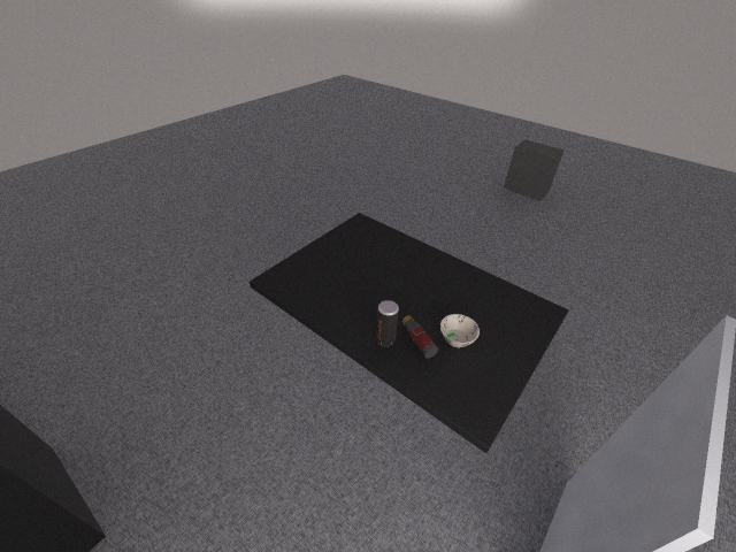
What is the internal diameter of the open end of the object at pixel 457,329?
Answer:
Approximately 98 millimeters.
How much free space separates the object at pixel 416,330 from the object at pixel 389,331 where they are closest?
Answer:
Approximately 34 millimeters.
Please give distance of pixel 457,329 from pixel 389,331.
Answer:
Approximately 218 millimeters.
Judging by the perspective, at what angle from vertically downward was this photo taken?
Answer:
Approximately 49°.
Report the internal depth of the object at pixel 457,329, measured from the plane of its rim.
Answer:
Approximately 39 millimeters.
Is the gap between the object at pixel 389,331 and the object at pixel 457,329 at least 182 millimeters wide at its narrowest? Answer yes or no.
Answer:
No.
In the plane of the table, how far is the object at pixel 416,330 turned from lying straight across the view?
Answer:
Approximately 64°.
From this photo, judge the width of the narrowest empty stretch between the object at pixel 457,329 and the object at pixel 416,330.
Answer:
Approximately 33 millimeters.
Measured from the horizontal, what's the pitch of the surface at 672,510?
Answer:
Approximately 90°.
